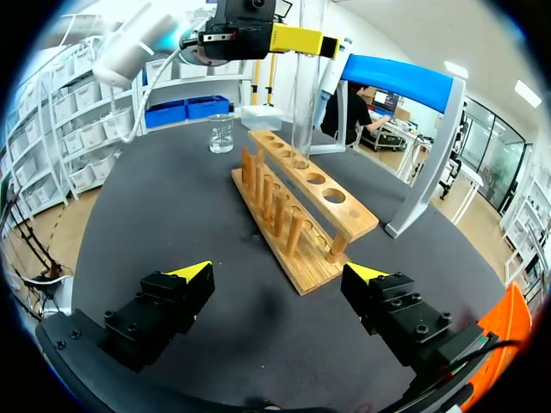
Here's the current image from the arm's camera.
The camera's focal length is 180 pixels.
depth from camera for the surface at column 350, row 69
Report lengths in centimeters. 27.8 cm
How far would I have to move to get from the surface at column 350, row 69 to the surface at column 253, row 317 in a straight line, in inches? 17.2 in
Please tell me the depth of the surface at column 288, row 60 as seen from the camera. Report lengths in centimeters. 195.5 cm
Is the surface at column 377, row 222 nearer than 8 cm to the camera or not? no
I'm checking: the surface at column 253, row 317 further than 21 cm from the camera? no
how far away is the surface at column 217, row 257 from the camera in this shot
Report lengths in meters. 0.193 m
